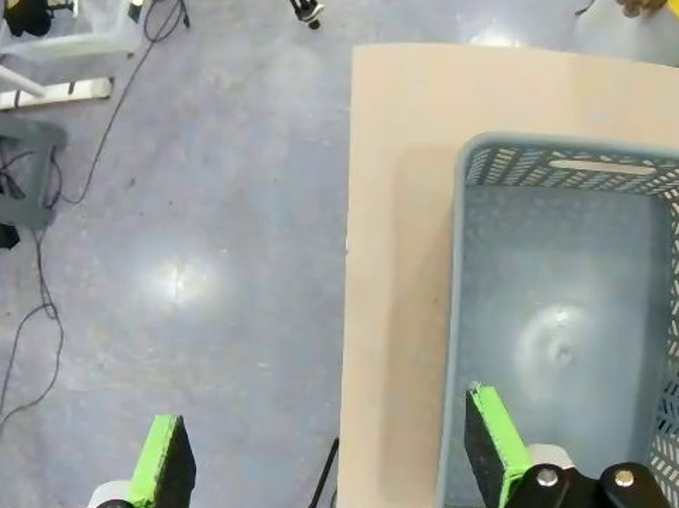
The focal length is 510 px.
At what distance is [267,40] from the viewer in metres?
1.35

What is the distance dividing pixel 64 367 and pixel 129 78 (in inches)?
36.07

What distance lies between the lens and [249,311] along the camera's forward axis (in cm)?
133.4

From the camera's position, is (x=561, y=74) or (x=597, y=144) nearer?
(x=597, y=144)

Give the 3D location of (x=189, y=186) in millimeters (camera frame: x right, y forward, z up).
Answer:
(-414, 1368, 186)

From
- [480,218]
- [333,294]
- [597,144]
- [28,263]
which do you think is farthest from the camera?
[28,263]

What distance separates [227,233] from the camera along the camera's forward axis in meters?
1.35

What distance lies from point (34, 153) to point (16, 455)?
1.02 meters

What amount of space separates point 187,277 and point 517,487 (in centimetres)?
134.5

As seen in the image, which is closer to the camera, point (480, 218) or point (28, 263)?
point (480, 218)

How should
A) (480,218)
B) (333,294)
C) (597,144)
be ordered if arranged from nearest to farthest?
(597,144), (480,218), (333,294)

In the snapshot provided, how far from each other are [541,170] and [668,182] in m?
0.11

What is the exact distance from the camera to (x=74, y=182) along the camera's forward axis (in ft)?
4.67

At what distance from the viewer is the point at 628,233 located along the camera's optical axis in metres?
0.39

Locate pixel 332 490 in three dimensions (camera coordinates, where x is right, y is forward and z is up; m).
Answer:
(-0.019, 1.301, -0.649)

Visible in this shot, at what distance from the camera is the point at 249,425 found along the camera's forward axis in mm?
1329

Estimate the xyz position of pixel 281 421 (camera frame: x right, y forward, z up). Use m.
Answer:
(-0.155, 1.318, -0.449)

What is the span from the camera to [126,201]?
1394 millimetres

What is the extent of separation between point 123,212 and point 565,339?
51.33 inches

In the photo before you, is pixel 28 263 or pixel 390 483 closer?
pixel 390 483

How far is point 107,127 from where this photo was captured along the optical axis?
1415 millimetres

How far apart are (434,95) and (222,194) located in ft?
3.33

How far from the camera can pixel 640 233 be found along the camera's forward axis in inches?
15.29
